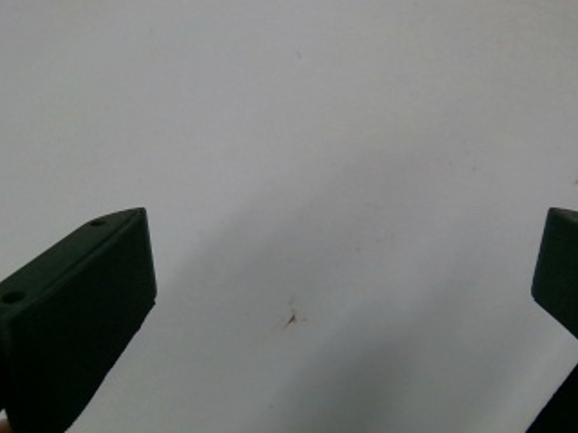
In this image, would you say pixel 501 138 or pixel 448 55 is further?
pixel 448 55

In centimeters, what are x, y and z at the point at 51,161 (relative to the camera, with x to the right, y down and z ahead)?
(-12.1, -2.8, 20.8)

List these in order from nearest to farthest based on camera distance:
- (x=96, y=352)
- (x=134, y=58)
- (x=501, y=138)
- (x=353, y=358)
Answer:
(x=96, y=352) < (x=353, y=358) < (x=501, y=138) < (x=134, y=58)

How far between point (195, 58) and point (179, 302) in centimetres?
13.9

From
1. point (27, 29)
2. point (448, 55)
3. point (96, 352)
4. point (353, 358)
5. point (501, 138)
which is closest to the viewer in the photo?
point (96, 352)

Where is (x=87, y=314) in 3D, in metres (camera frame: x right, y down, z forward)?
(-0.036, 0.018, 0.072)

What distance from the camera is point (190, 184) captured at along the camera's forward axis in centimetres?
18.9

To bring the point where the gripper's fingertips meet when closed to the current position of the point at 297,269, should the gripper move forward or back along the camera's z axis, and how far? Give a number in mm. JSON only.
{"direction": "forward", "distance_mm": 53}

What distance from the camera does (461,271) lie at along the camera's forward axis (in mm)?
152

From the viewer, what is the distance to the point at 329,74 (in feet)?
0.67

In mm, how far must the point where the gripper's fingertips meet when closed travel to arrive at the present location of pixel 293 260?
59

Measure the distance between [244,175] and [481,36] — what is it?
145 millimetres

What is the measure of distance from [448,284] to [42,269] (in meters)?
0.13

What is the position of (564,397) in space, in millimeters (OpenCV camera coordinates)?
(95, 63, 129)

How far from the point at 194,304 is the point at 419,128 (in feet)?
0.42

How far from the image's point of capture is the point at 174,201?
0.19 m

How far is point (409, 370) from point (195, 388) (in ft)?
0.26

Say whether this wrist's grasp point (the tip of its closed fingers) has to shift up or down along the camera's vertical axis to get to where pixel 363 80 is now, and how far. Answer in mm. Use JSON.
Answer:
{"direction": "up", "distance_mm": 72}

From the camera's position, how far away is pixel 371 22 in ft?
0.71

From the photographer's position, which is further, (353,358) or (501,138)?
(501,138)

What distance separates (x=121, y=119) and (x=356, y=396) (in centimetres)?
17.8

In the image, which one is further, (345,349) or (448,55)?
(448,55)

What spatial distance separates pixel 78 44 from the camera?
24.5cm

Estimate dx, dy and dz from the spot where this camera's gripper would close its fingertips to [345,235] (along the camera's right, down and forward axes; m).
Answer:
(0.007, 0.006, 0.055)

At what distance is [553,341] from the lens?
136 millimetres

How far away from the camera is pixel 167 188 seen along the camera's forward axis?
0.624 ft

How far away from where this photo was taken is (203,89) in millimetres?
214
